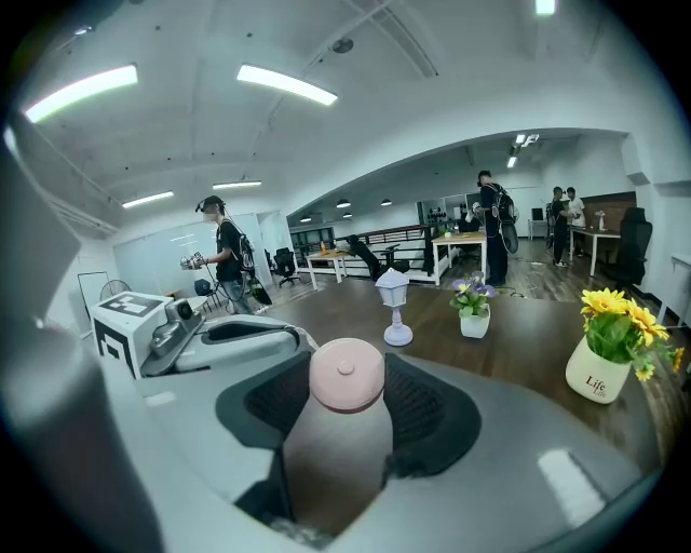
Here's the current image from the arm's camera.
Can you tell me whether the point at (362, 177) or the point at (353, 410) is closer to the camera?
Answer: the point at (353, 410)
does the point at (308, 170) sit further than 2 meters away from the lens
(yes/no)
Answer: yes
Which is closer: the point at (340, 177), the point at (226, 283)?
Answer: the point at (226, 283)
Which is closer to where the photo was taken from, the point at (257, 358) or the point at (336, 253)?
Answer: the point at (257, 358)
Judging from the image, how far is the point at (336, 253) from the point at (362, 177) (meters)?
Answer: approx. 1.62 meters
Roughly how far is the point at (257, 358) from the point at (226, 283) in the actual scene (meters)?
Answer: approx. 1.68 meters
